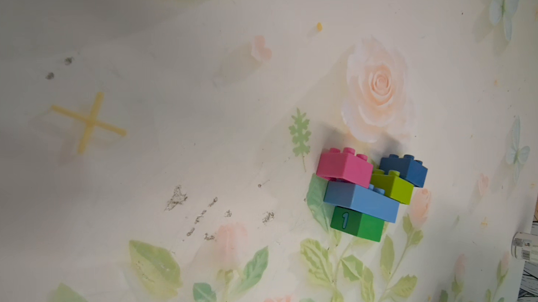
(1) Grasp planning: width of the pink brick at [342, 166]?
Solution: About 2.5 cm
(2) how big is the pink brick at [342, 166] lengthwise
Solution: About 4.3 cm
(3) Say the depth of the pink brick at [342, 166].
Solution: About 19.1 cm
